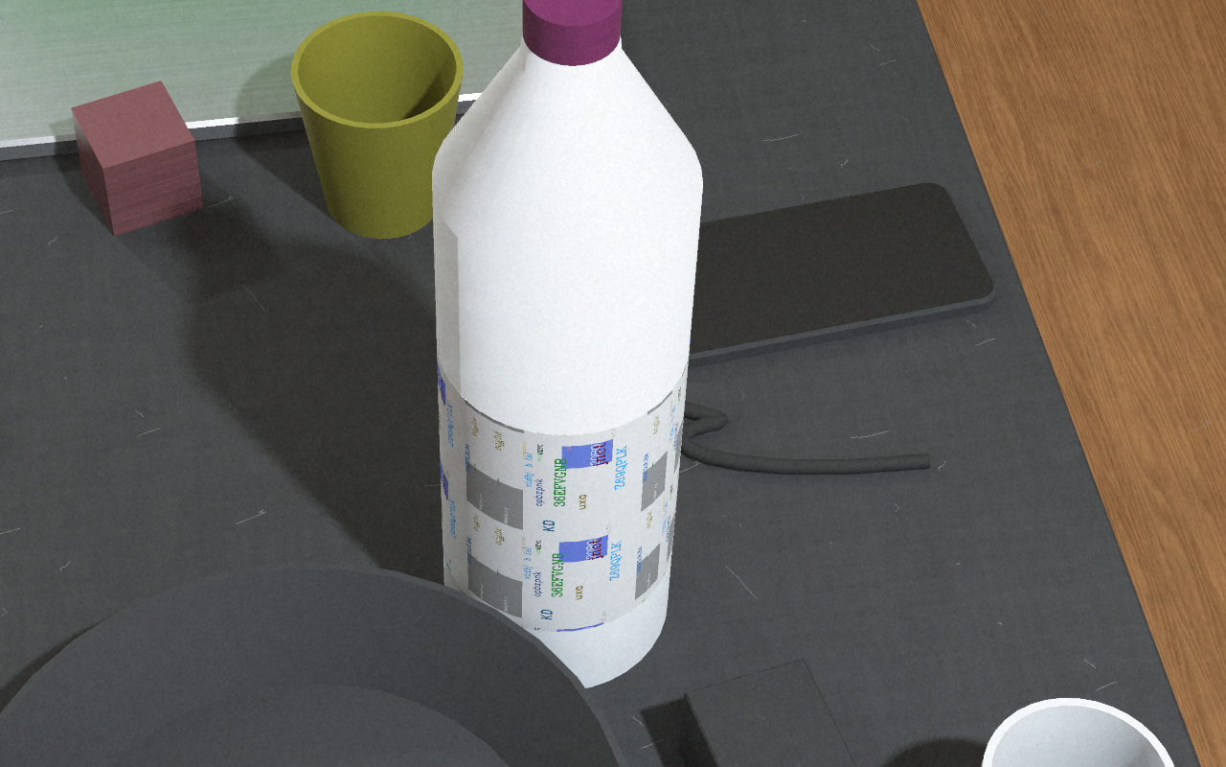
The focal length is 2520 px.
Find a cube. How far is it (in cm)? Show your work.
Position in the image: (138, 157)
Edges: (118, 94), (158, 221)
Span in pixels = √((158 - 118)² + (221 - 94)²) = 133 px
Real span ≈ 5.8 cm
Depth = focal length · real span / span in pixels = 2520 · 5.8 / 133 = 109.9 cm
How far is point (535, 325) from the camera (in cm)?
80.6
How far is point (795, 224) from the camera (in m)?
1.12
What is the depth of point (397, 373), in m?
1.06
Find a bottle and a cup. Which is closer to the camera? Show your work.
Bottle: at (565, 339), depth ≈ 81.0 cm
Cup: at (373, 89), depth ≈ 112.0 cm
Depths: 81.0 < 112.0
Answer: bottle
